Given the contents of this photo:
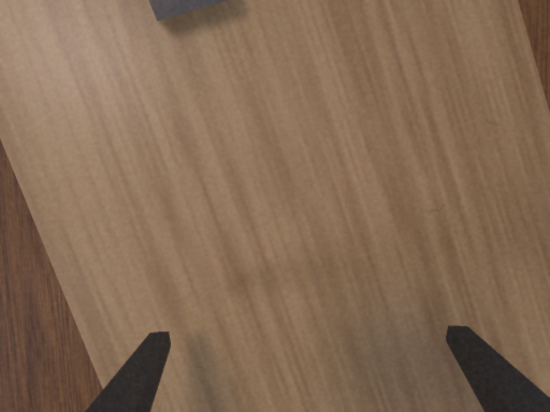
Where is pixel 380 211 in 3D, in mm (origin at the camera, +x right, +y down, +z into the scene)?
(46, 3, 157)

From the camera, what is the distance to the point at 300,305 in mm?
154

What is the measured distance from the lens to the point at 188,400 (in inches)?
5.90

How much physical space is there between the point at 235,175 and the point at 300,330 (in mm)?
71

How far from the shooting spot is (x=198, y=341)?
5.88 inches

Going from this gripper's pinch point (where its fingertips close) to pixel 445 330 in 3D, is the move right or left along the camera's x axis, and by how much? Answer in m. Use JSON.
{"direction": "right", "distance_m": 0.065}

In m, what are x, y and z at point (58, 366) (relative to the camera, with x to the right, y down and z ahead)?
(-0.085, 0.063, 0.143)

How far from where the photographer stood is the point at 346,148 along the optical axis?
0.154 meters

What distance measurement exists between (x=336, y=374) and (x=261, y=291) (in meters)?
0.050

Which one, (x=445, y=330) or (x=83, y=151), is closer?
(x=83, y=151)

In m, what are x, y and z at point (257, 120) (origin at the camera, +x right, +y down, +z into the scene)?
(-0.007, -0.035, 0.149)

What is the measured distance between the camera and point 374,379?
160 mm

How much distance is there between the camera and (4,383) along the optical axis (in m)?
0.141

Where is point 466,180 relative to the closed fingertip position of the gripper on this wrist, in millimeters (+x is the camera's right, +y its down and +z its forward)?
(73, -55, 36)

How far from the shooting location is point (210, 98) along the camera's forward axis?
5.76 inches

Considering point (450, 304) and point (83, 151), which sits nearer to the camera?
point (83, 151)

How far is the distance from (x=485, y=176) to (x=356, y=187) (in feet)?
0.196

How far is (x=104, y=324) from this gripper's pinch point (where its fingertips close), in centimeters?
8.1

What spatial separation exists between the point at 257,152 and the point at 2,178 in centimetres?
9.7

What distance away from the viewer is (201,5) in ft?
0.469

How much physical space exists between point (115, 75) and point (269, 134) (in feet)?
0.209

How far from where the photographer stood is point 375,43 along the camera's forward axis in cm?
15.4

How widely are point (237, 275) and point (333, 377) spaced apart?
6.1cm
